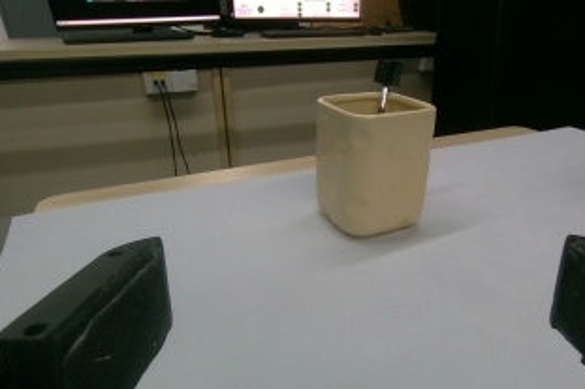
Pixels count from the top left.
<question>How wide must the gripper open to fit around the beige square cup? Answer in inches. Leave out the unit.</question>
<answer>3.8</answer>
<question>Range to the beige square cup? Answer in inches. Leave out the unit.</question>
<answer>12.3</answer>
